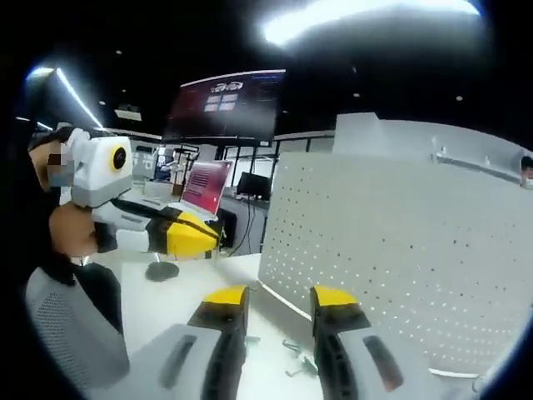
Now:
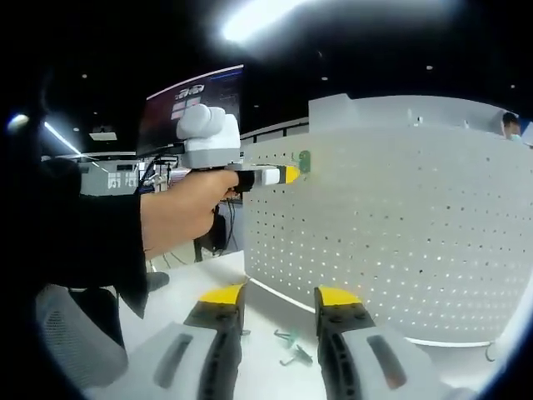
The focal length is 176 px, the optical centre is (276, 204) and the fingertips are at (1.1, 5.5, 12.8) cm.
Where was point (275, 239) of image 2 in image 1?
[289, 247]
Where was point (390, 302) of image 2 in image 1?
[388, 322]
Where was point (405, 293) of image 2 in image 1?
[404, 316]
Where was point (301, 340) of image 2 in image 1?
[308, 352]
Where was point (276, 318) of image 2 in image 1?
[285, 329]
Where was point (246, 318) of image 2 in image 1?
[251, 321]
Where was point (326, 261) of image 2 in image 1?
[334, 275]
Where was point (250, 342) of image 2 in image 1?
[258, 349]
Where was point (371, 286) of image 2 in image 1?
[372, 305]
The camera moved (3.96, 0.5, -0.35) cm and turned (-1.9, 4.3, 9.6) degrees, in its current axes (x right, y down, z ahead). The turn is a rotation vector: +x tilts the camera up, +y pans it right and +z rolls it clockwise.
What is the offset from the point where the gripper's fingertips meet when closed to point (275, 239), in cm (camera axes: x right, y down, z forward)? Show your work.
In image 1: (289, 247)
Lens distortion: small
Corrected for the turn = (289, 247) rotated by (1.9, -4.3, -9.6) degrees = (282, 239)
Shift in x = 282 − 275 = 7 px, too small to triangulate
Depth ≈ 39.2 cm
Right of the camera ≈ -0.4 cm
Down from the camera ≈ 7.8 cm
From the fingertips = (right, down, depth) − fingertips = (-0.4, 7.8, 39.2) − (1.1, 5.5, 12.8) = (-1.5, 2.3, 26.4) cm
Would closing now pinch that exact spot? no
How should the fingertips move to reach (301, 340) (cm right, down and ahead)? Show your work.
In image 1: (308, 352)
Lens distortion: too large to triangulate
Depth ≈ 24.9 cm
Right of the camera ≈ 4.4 cm
Down from the camera ≈ 24.7 cm
From the fingertips = (right, down, depth) − fingertips = (4.4, 24.7, 24.9) − (1.1, 5.5, 12.8) = (3.3, 19.2, 12.1) cm
Would closing now pinch that exact spot? no
